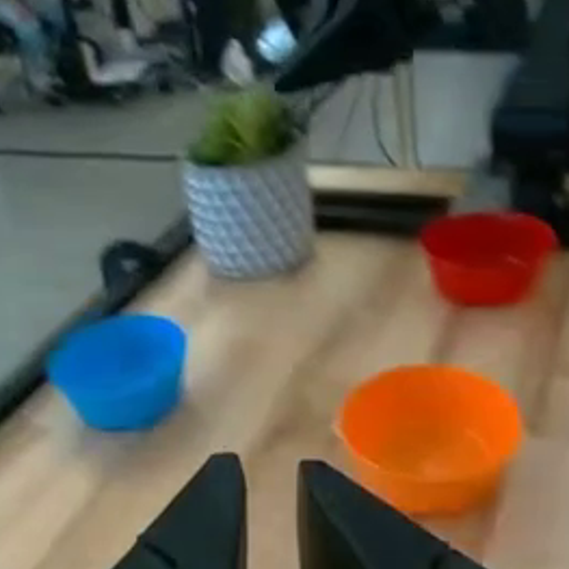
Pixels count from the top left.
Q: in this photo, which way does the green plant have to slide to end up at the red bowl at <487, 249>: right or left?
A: Right.
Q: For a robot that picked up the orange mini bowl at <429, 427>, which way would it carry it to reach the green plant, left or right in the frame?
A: Left.
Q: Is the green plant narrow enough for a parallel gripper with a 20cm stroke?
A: Yes.
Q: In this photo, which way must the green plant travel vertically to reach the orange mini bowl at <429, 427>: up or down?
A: Down.
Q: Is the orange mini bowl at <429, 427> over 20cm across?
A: No.
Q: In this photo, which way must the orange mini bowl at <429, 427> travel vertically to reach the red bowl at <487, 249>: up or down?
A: Up.
